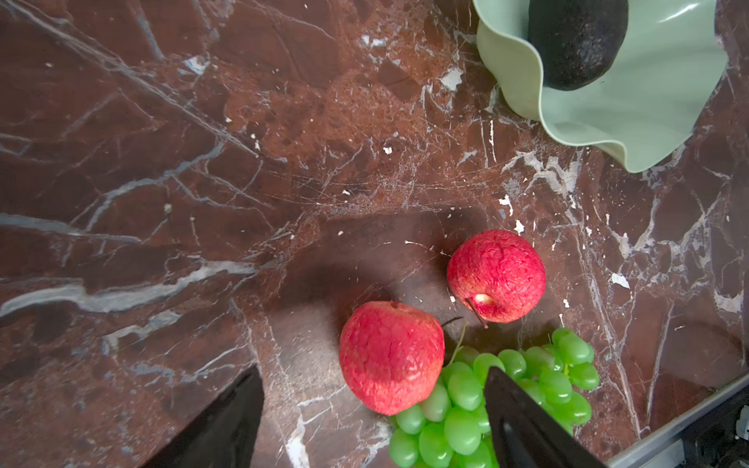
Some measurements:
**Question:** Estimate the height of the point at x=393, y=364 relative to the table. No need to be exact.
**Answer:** Roughly 6 cm.

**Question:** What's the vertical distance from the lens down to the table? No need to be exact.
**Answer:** Roughly 17 cm.

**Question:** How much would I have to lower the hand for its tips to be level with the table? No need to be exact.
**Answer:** Roughly 8 cm.

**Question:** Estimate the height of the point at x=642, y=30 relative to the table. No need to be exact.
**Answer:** Roughly 3 cm.

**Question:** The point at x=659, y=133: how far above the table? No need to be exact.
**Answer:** Roughly 6 cm.

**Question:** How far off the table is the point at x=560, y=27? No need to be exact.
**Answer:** Roughly 4 cm.

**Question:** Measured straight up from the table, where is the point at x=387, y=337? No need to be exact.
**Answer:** Roughly 5 cm.

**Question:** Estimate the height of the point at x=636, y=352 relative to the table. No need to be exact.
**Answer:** Roughly 0 cm.

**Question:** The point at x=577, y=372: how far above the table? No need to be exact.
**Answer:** Roughly 4 cm.

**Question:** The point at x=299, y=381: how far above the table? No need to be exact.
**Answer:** Roughly 0 cm.

